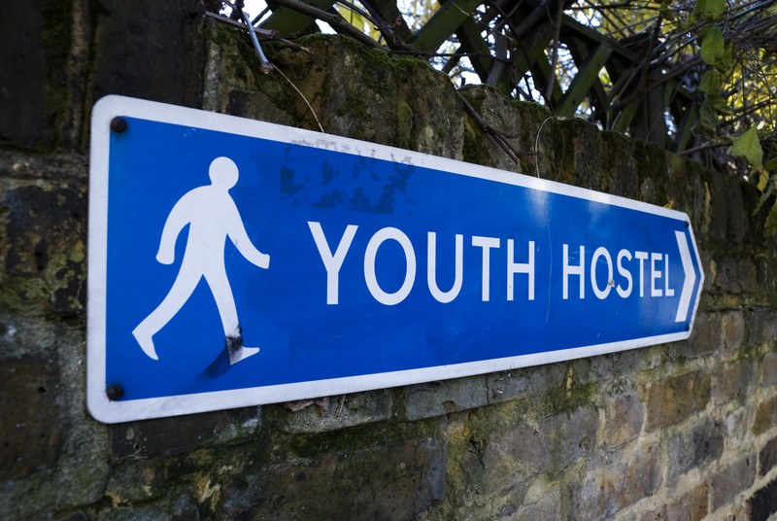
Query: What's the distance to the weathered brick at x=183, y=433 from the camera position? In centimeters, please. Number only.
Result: 86.2
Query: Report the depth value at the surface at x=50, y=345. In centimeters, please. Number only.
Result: 78.5
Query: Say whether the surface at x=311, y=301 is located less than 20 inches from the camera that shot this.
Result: no
